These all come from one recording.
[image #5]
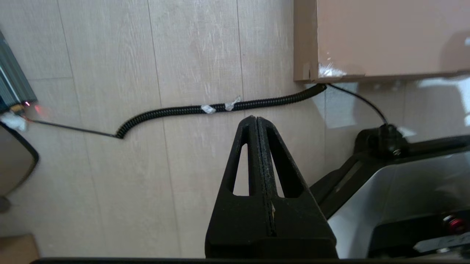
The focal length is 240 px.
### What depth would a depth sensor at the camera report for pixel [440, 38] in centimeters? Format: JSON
{"value_cm": 45.7}

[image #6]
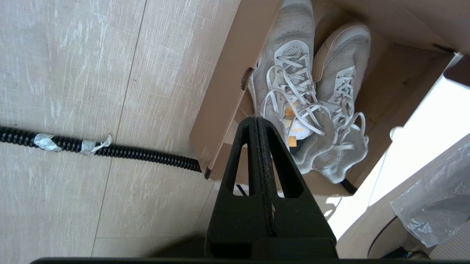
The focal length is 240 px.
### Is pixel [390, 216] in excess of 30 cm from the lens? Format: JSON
{"value": true}

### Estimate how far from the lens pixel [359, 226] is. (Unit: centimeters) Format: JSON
{"value_cm": 76.5}

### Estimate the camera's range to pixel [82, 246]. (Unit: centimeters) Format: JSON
{"value_cm": 43.8}

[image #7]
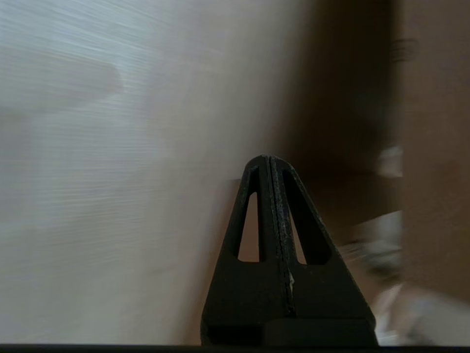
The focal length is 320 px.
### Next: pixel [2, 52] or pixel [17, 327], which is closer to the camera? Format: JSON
{"value": "pixel [2, 52]"}

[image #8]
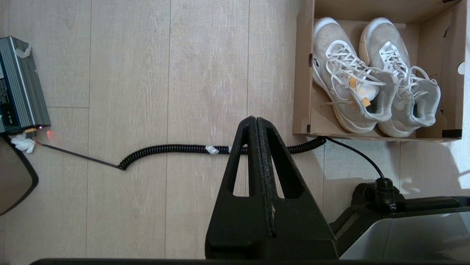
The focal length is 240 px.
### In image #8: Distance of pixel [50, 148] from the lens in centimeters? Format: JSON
{"value_cm": 62.8}

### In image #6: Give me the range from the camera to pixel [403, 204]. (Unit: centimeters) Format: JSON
{"value_cm": 79.7}

